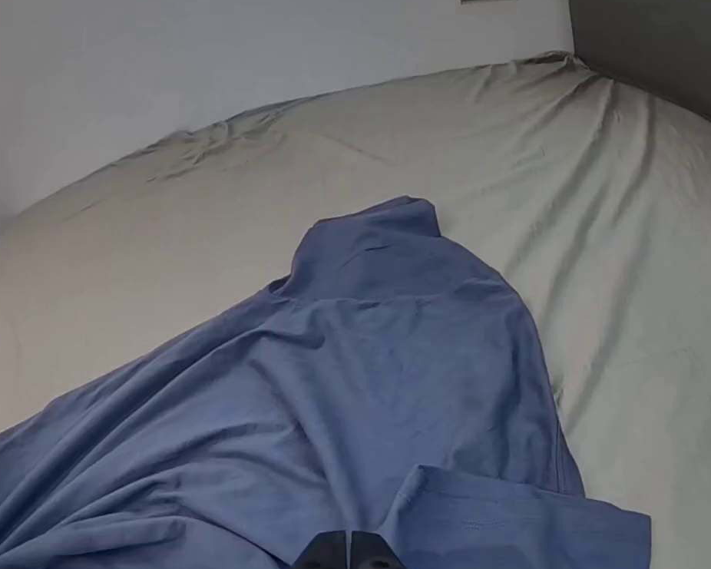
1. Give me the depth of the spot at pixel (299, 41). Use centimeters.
113.8 cm
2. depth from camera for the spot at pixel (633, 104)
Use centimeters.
76.2 cm
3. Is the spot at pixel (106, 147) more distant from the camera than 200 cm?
No
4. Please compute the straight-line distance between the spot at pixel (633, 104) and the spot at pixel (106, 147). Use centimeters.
146.5 cm
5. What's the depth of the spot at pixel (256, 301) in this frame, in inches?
16.9 in
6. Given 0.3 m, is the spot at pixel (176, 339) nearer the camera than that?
No
